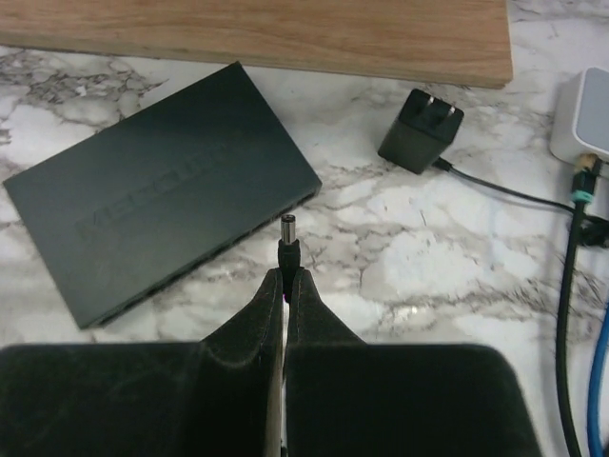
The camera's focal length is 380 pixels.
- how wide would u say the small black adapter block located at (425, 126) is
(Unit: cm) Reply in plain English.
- A gripper closing on the small black adapter block located at (425, 126) needs an opening of about 3.4 cm.
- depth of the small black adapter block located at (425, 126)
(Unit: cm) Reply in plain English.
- In this image, the depth of the small black adapter block located at (425, 126) is roughly 21.4 cm.
